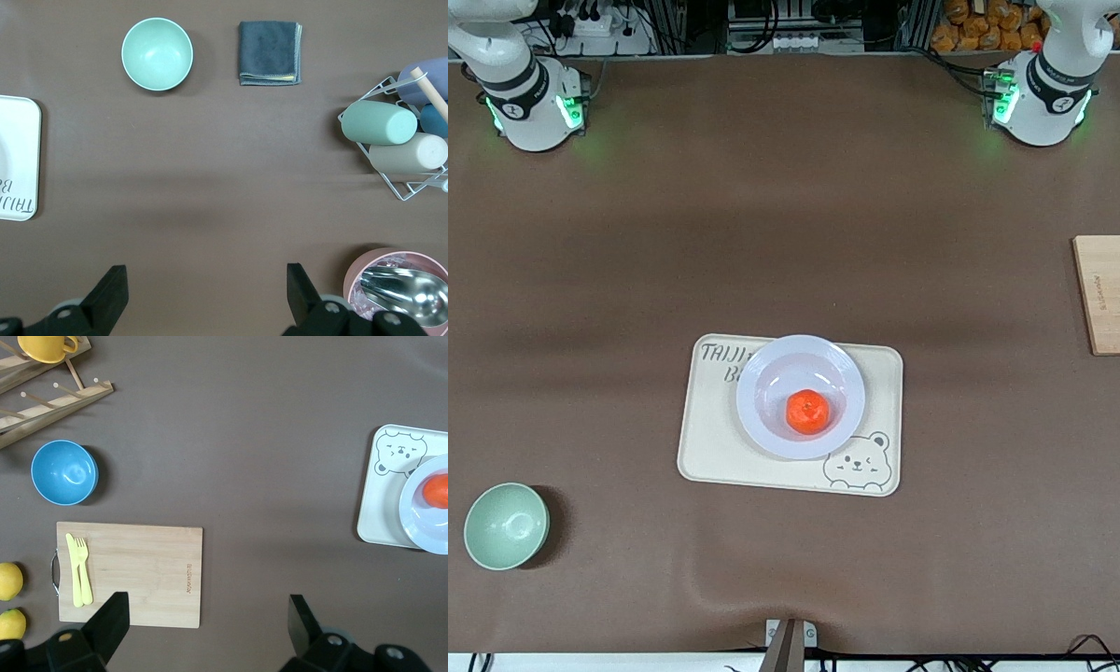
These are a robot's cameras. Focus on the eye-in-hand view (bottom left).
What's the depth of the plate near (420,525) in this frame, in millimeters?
620 mm from the camera.
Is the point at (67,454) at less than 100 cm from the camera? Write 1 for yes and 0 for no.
1
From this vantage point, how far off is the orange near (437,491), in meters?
Looks like 0.563 m.
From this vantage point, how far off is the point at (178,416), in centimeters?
Roughly 59.9 cm.
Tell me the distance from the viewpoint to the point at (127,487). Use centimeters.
The depth is 61.4 cm.
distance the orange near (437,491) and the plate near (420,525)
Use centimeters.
That's roughly 9.7 cm.
